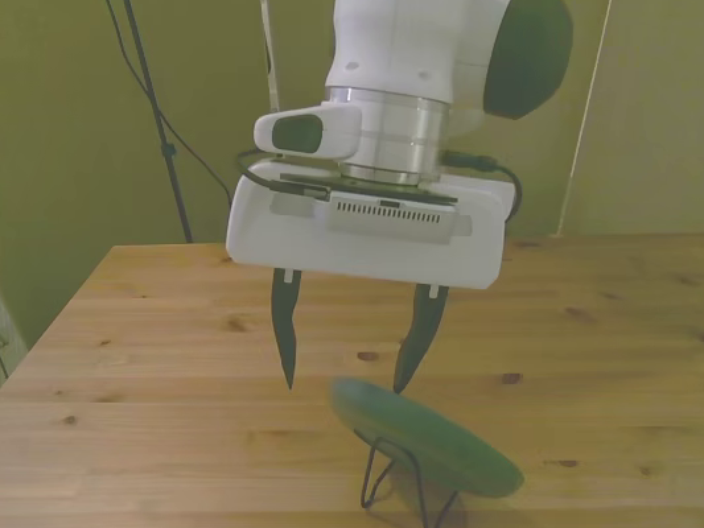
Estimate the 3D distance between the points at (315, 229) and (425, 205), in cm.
8.0
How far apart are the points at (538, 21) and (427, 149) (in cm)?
13.2
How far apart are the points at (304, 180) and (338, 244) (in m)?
0.051
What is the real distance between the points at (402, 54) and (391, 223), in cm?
10.9
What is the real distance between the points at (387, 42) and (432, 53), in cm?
2.9
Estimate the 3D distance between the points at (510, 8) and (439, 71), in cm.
9.9
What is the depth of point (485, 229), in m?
0.365
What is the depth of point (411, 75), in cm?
31.0
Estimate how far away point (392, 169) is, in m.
0.336
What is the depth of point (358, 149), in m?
0.322
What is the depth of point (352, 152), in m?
0.323
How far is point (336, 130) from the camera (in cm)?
32.1
